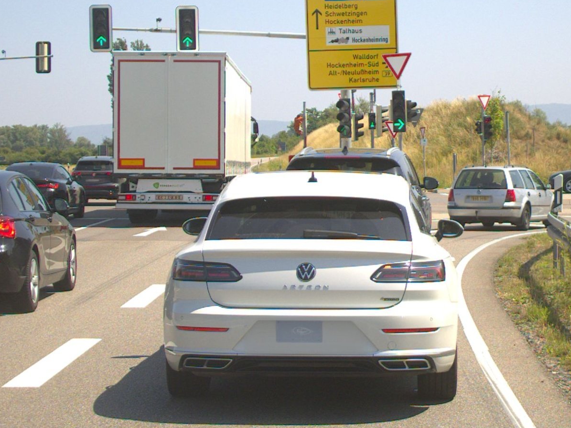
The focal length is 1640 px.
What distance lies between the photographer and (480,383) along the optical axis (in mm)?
11202

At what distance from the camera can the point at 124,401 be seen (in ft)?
34.5

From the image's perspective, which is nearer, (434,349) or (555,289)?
(434,349)

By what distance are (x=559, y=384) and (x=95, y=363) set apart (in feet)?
11.3

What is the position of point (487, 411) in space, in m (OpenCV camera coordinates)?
(1.23, 1.20, 9.99)

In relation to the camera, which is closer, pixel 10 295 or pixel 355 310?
pixel 355 310

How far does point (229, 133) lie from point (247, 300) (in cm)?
2758

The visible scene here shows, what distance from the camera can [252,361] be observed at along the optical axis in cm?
922

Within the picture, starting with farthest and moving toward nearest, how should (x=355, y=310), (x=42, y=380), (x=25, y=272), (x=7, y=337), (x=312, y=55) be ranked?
1. (x=312, y=55)
2. (x=25, y=272)
3. (x=7, y=337)
4. (x=42, y=380)
5. (x=355, y=310)

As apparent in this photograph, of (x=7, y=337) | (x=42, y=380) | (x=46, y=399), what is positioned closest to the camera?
(x=46, y=399)

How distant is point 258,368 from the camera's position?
9242 mm

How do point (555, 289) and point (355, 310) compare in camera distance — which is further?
point (555, 289)

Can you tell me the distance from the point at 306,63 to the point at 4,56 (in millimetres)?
25983

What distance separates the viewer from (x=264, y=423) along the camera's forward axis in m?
9.48

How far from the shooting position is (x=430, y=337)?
931 cm

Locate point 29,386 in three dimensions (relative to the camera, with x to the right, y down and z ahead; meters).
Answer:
(-1.72, 1.15, 11.10)

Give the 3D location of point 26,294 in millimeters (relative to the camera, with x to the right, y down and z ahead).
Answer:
(-2454, 757, 15632)

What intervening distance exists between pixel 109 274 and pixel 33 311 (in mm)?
5657

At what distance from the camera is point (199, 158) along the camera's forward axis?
1461 inches

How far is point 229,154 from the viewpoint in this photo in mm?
36817

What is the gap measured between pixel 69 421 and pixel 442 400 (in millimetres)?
2244

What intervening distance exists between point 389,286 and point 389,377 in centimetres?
52

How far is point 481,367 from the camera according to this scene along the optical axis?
1190 cm
